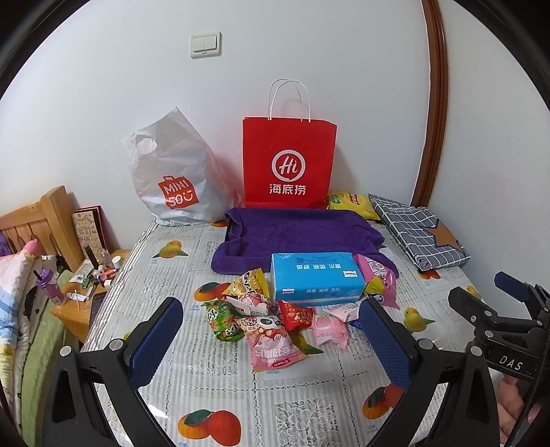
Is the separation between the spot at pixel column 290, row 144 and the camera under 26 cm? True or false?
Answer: false
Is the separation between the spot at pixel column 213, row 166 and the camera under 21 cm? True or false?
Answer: false
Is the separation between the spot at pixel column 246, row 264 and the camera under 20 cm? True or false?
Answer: false
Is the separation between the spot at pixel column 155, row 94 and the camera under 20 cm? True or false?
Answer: false
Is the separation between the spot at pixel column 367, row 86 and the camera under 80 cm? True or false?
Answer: true
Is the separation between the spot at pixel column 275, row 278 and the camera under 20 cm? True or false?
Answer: false
